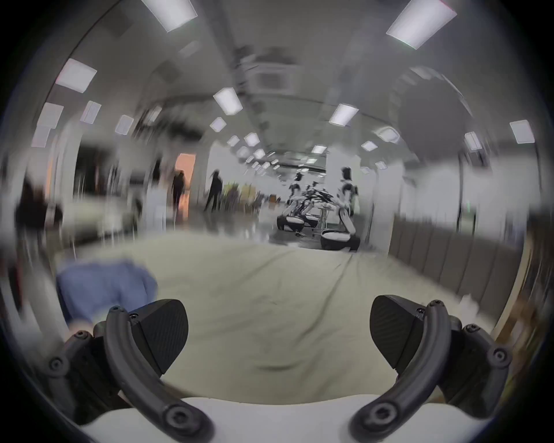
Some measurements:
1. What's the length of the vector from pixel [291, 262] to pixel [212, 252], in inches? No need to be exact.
20 in
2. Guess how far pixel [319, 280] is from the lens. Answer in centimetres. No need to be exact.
72 cm
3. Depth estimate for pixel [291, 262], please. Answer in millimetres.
949 mm
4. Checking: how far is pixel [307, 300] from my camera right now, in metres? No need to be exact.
0.56 m
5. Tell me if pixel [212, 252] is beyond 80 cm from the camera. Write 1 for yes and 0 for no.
1
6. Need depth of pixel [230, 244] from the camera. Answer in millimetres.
1220 mm
